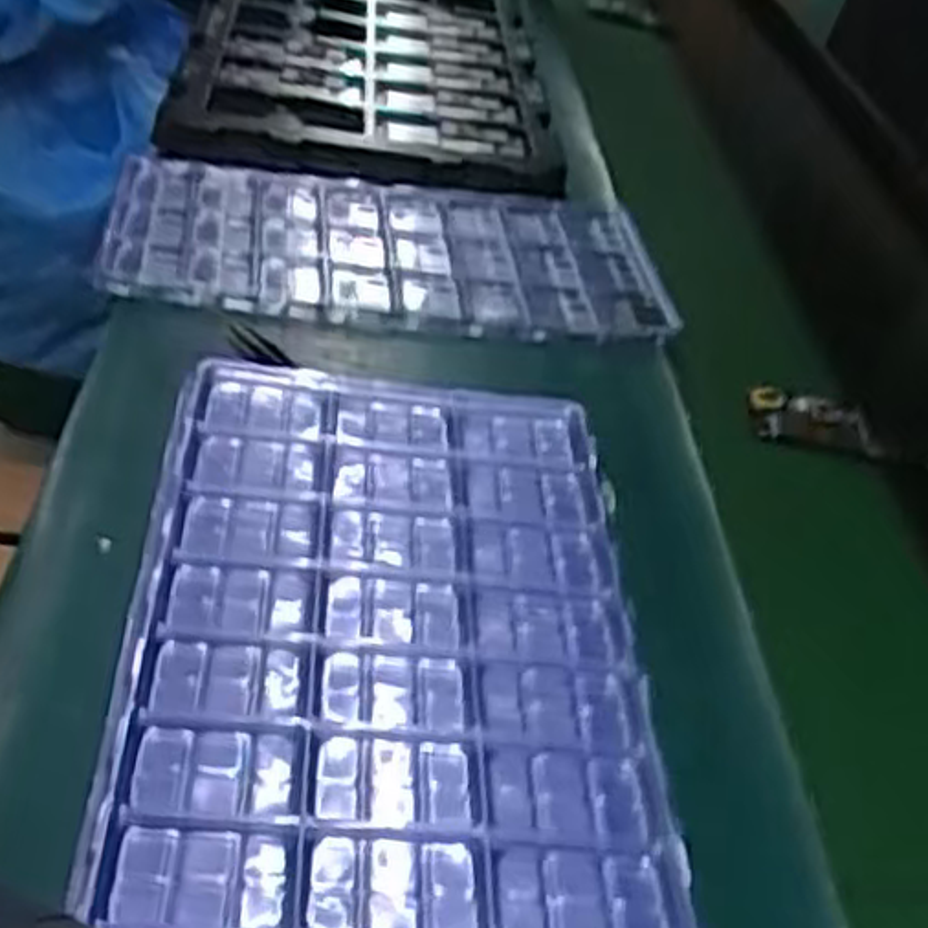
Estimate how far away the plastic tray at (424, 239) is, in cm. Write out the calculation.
Endpoints: (106, 228), (665, 287)
Physical size ≈ 39.8 cm
Apparent size = √((665 − 106)² + (287 − 228)²) = 562 px
Focal length ≈ 1240 px
Distance = focal length × physical size / apparent size = 1240 × 39.8 / 562 = 87.8 cm
